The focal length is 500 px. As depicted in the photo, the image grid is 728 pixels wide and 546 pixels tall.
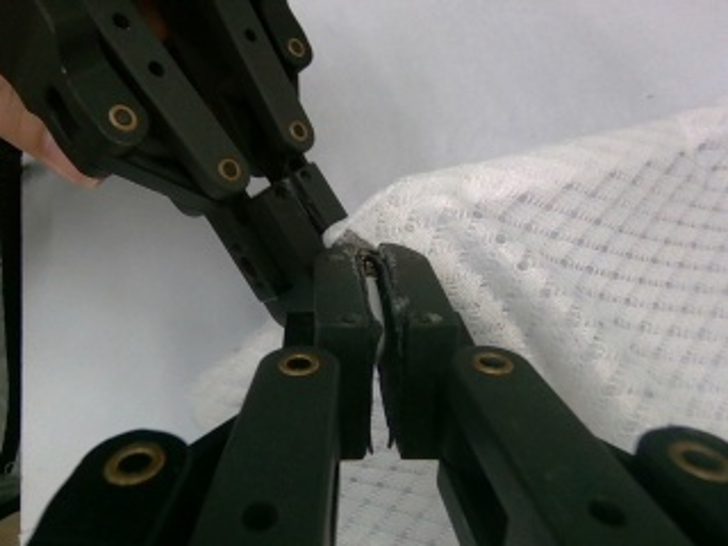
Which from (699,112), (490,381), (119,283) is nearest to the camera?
(490,381)

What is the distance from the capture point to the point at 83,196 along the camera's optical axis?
0.22 m

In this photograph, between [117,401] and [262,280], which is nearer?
[262,280]

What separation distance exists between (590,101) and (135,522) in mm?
186

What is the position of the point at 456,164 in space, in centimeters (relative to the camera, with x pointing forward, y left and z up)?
(17.9, -3.3, 3.9)

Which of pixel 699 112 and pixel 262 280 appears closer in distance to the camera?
pixel 262 280

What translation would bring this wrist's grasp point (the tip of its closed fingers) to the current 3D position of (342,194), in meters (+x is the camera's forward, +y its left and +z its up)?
(0.071, 0.011, 0.038)

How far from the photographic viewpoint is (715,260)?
0.456ft

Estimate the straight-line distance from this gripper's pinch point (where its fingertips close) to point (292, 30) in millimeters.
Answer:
73

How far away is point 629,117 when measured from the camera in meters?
0.17

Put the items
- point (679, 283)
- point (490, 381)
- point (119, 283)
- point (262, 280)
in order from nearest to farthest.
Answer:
point (490, 381), point (262, 280), point (679, 283), point (119, 283)

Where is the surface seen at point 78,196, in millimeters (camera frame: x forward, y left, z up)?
(219, 132, 35)

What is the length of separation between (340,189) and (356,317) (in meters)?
0.12

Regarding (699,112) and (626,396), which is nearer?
(626,396)

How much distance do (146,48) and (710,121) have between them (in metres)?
0.16

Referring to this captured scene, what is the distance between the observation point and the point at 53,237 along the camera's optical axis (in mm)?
211

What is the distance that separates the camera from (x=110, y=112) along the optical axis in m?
0.09

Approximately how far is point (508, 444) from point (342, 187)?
5.56 inches

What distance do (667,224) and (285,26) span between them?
0.389 ft

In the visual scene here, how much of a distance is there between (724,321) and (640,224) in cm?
3.3

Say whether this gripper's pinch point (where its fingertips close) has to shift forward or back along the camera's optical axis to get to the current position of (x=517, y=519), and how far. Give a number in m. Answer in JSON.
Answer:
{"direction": "back", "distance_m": 0.060}

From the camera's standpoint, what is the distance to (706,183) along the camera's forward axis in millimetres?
149

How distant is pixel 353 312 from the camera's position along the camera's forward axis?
0.08 m

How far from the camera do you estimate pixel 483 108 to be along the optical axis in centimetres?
18.8

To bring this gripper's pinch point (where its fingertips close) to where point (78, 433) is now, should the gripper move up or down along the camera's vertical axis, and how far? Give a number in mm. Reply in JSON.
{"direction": "down", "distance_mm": 46}

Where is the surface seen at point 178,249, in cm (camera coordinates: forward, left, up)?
(19.1, 7.3, 0.9)

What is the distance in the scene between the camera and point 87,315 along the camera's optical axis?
0.610 feet
